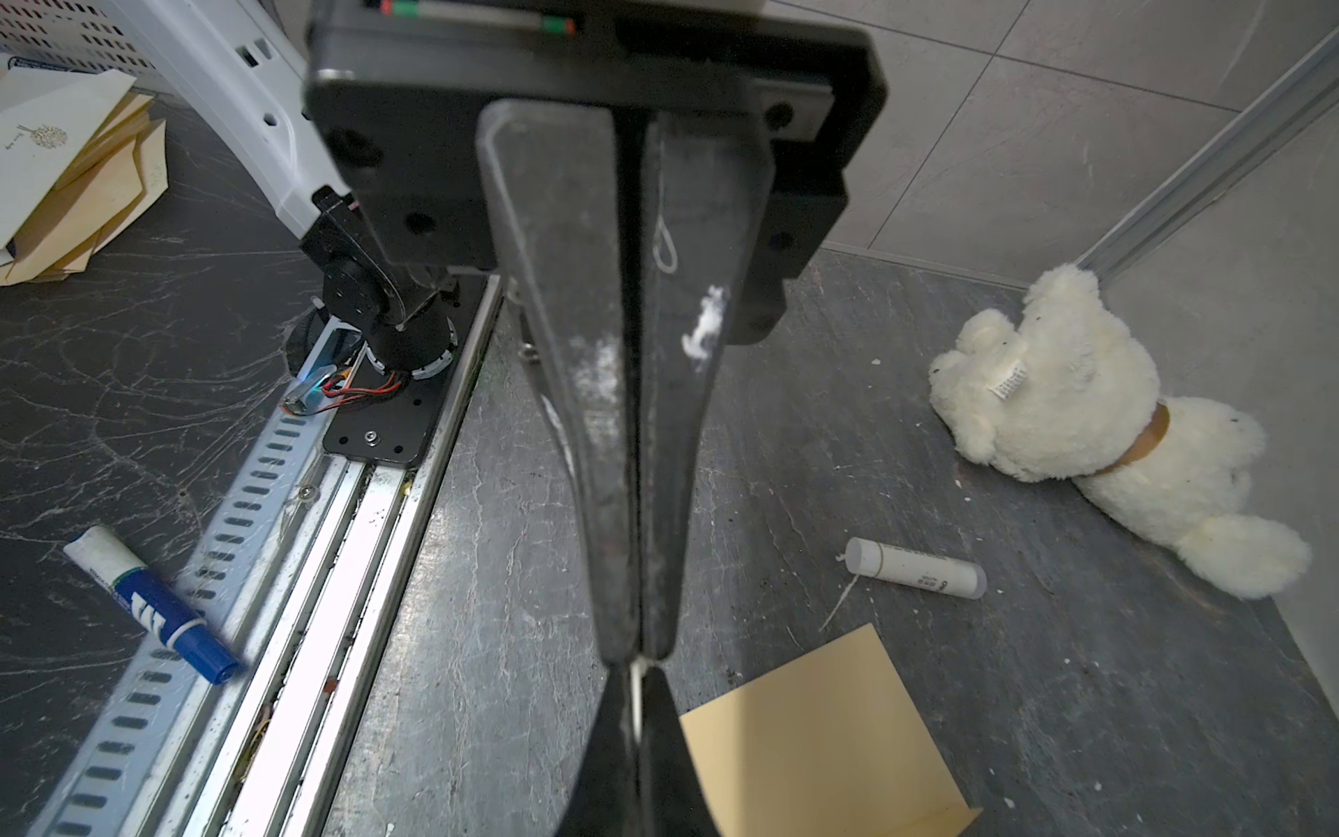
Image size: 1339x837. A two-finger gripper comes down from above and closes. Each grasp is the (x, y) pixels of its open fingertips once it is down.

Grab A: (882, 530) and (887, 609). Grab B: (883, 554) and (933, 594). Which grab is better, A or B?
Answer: A

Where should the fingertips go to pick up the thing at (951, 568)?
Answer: [[905, 545], [911, 604]]

